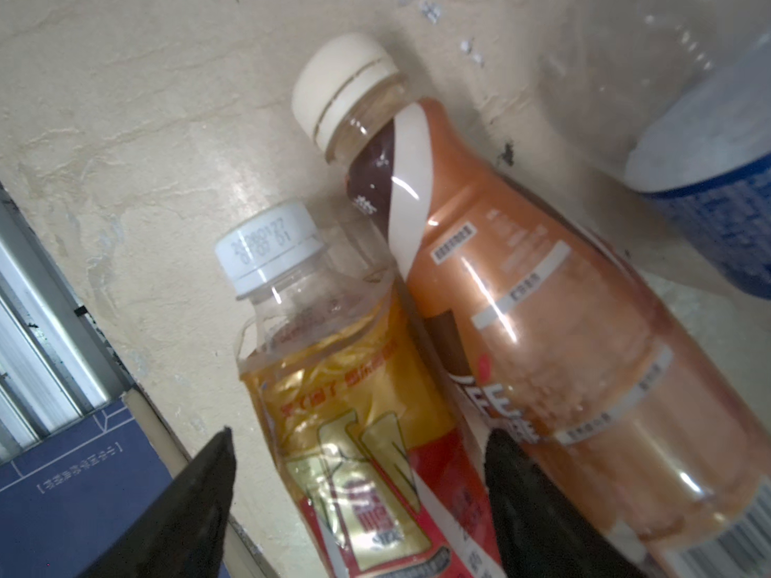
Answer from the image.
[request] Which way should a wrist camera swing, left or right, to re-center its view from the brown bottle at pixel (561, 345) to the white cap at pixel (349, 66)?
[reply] Left.
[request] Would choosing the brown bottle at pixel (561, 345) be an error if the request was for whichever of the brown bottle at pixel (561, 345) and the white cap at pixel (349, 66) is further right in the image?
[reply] No.
